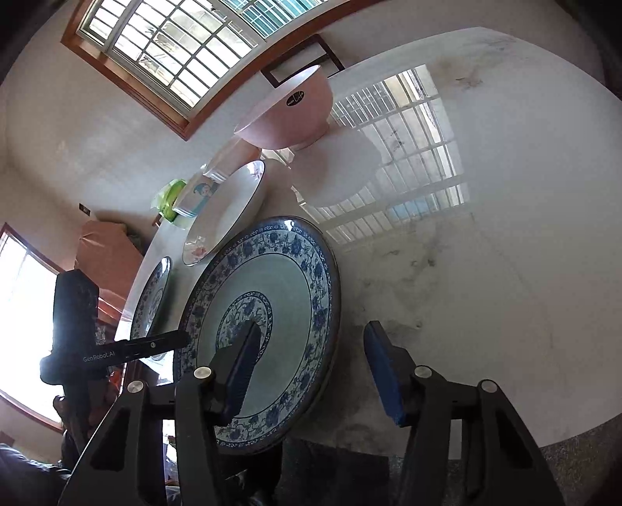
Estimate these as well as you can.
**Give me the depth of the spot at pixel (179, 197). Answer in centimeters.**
44.2

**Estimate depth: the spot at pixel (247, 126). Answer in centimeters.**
23.8

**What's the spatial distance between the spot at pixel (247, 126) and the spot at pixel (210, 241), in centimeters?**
17.2

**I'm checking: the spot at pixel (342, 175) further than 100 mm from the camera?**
yes

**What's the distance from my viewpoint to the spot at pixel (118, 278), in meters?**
1.783

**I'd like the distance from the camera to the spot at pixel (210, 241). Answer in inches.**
12.9

